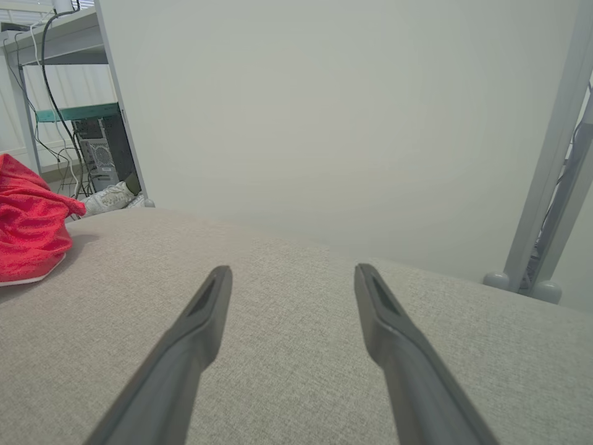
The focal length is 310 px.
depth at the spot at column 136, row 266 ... 31.7 cm
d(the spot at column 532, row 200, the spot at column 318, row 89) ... 40.0 cm
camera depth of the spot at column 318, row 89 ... 58.4 cm
